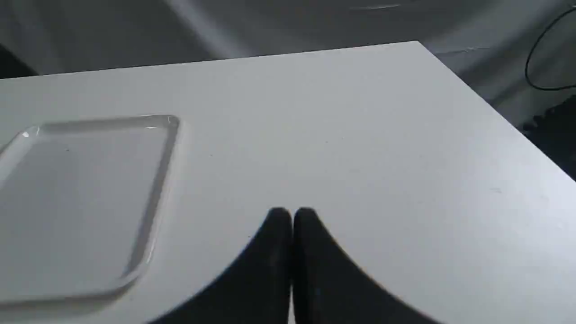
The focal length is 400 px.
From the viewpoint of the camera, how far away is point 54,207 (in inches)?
14.60

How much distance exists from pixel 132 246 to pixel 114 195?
0.074m

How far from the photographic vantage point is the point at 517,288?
0.950 ft

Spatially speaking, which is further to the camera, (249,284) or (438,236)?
(438,236)

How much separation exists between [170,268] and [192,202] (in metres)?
0.075

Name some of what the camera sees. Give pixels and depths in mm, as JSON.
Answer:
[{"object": "tray", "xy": [157, 180], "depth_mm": 404}]

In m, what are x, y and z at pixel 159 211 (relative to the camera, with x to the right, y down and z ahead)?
(-0.115, 0.053, 0.360)

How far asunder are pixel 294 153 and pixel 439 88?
248 mm

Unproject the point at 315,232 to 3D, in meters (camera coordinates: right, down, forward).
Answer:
(0.007, 0.020, 0.099)

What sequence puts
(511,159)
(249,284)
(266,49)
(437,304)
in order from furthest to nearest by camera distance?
(266,49)
(511,159)
(437,304)
(249,284)

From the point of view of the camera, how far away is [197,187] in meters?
0.393

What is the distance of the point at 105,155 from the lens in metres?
0.440

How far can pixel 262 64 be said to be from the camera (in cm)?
64.2

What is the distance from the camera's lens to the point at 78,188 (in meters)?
0.394

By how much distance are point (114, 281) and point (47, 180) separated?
16.5 cm

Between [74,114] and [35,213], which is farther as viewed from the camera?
[74,114]

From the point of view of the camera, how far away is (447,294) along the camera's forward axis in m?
0.288

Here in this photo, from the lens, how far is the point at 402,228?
0.342 metres
